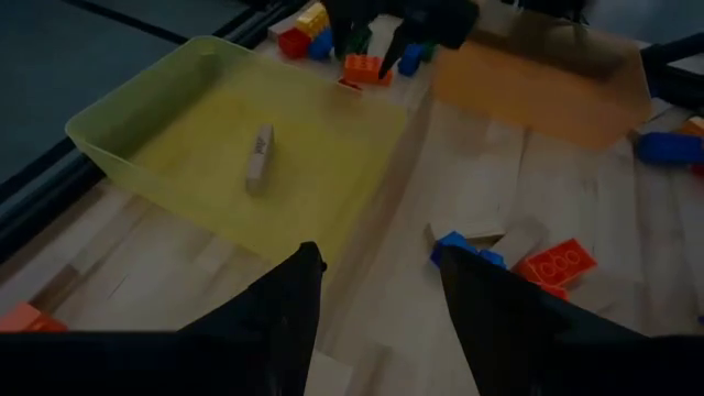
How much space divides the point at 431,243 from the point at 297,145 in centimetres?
18.2

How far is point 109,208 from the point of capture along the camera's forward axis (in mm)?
328

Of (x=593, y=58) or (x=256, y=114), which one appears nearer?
(x=256, y=114)

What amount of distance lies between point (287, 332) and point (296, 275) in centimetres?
1.6

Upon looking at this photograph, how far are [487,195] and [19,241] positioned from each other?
0.437 meters

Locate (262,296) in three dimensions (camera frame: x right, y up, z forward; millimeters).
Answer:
(-18, -19, 70)

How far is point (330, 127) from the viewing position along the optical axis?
16.32 inches

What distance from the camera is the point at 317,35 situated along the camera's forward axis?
505 millimetres

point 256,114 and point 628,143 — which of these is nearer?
point 256,114

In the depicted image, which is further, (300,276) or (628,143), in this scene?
(628,143)

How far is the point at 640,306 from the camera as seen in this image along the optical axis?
329mm

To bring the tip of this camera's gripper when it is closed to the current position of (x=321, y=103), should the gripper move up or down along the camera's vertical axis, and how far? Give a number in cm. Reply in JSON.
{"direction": "up", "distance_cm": 12.6}

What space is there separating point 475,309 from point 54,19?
2.734 m

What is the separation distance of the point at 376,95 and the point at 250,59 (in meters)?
0.166

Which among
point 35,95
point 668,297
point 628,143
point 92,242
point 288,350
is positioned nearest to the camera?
point 288,350

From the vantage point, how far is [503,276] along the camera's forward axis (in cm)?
8.2

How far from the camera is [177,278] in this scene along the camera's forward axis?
296 mm

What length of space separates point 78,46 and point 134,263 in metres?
2.176

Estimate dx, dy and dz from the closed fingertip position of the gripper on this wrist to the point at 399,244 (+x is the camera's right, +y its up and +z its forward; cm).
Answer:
(3.3, -2.2, 23.0)

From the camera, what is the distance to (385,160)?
0.401m

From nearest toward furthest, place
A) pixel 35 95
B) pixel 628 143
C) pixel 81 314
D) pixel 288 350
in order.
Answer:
pixel 288 350
pixel 81 314
pixel 628 143
pixel 35 95

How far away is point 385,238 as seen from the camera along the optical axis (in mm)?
343

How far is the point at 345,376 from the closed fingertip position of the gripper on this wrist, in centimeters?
19.4

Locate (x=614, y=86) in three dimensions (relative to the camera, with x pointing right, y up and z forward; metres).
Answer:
(0.368, 0.162, 0.498)

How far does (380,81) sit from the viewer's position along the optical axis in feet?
1.575

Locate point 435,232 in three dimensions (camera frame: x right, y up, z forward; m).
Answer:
(0.076, -0.030, 0.335)

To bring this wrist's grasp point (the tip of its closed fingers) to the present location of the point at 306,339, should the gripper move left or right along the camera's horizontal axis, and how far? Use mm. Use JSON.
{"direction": "left", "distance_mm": 21}
